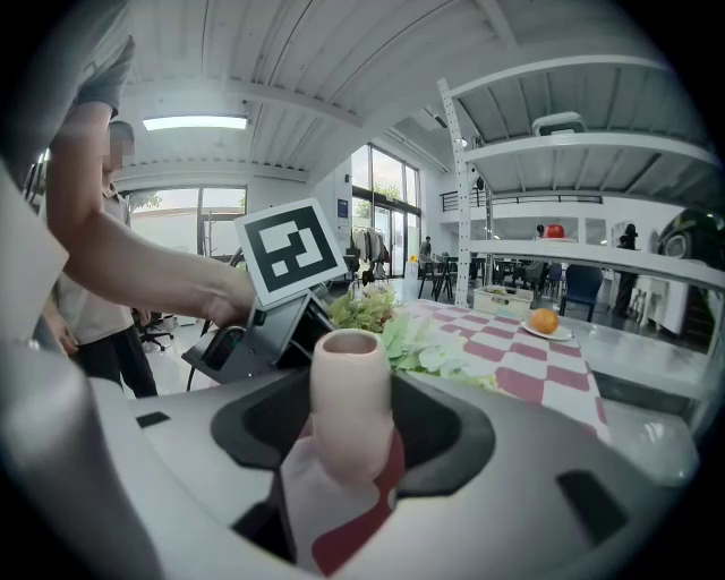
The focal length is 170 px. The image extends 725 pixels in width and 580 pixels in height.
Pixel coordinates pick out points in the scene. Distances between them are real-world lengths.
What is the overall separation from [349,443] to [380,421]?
22mm

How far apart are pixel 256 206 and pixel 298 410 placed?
3.52 meters

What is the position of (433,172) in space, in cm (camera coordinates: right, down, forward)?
(289.4, -432.4, 530.6)

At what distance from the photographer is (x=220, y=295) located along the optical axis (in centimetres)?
12.2

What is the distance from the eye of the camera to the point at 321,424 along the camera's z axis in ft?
0.28

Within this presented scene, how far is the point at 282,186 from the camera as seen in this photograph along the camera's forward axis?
2.89 m

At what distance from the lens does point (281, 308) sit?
107 millimetres

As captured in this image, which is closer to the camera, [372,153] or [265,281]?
[265,281]

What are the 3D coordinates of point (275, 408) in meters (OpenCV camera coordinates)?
(-0.034, 0.050, 0.060)

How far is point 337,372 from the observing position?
8.2cm

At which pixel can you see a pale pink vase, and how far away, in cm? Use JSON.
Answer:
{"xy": [352, 397], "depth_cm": 8.1}

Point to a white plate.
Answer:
(556, 335)

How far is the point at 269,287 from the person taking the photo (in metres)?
0.10

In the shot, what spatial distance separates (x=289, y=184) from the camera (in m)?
2.95

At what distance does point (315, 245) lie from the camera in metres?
0.12

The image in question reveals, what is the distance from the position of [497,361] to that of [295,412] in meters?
0.34

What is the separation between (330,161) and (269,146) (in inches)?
41.05

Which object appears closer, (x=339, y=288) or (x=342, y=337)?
(x=342, y=337)

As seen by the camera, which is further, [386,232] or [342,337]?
[386,232]
